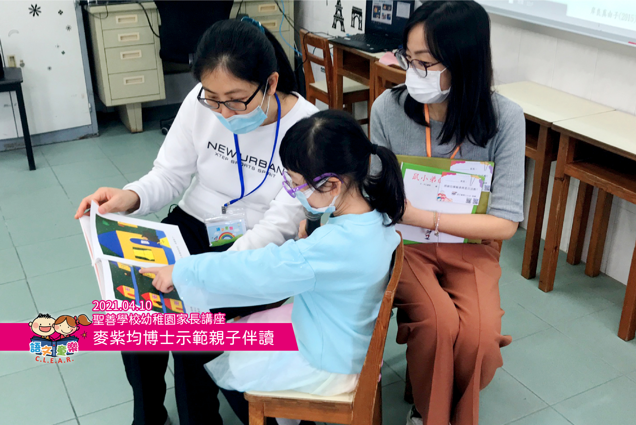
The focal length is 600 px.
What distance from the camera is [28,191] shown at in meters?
3.38

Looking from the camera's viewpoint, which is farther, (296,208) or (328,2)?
(328,2)

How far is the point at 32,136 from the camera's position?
159 inches

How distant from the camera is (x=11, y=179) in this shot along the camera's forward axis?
11.6 feet

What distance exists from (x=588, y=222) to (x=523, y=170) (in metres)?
1.13

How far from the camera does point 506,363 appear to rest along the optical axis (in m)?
2.03

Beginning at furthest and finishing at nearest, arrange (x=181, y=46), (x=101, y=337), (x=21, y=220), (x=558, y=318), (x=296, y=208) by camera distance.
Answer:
(x=181, y=46), (x=21, y=220), (x=558, y=318), (x=296, y=208), (x=101, y=337)

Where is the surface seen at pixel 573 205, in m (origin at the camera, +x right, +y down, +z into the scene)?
(1.11, -0.03, 2.61)

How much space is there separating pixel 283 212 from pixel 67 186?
232 centimetres

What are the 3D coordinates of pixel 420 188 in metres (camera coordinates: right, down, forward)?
(0.27, -0.06, 1.61)

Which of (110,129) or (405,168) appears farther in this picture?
(110,129)

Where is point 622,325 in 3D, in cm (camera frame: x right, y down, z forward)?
(108, 40, 212)

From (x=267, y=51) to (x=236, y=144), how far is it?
0.29 m

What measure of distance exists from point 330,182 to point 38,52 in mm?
3323

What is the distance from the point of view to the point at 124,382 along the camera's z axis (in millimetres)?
1964

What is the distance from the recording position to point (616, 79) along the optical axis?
7.54ft

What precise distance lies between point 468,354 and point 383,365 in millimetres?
592

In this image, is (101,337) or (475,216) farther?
(475,216)

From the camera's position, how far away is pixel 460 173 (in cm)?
158

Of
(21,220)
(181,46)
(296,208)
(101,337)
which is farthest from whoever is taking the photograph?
(181,46)

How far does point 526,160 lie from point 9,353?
2.28 meters

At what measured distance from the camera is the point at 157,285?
4.11 ft

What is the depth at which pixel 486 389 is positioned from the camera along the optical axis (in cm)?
192
